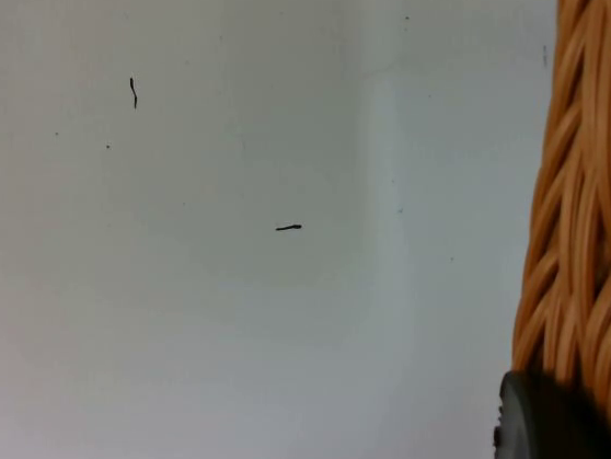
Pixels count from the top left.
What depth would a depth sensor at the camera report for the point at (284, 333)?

0.359 meters

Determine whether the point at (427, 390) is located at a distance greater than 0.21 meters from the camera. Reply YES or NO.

YES

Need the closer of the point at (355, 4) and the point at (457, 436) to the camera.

the point at (355, 4)

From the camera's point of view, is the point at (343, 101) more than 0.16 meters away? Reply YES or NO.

YES

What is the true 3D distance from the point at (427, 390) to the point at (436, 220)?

0.102 meters

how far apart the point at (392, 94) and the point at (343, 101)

0.030 meters

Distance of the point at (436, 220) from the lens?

0.386 meters

